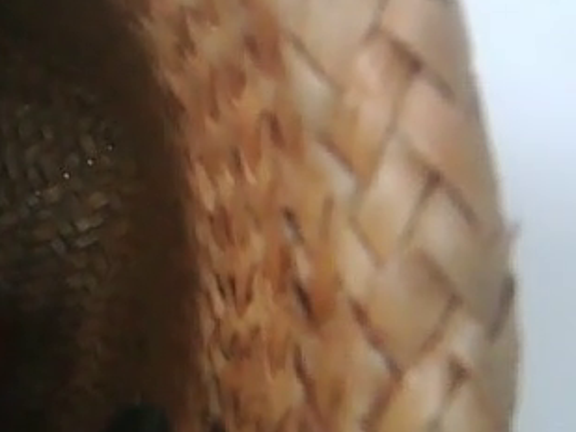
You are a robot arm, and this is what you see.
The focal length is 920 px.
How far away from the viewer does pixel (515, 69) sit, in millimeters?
358 millimeters
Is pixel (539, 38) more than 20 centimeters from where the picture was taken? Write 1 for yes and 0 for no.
1
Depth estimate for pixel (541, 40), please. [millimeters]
364 millimeters
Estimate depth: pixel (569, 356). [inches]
13.2 inches
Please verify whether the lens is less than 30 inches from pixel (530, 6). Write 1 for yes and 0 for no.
1
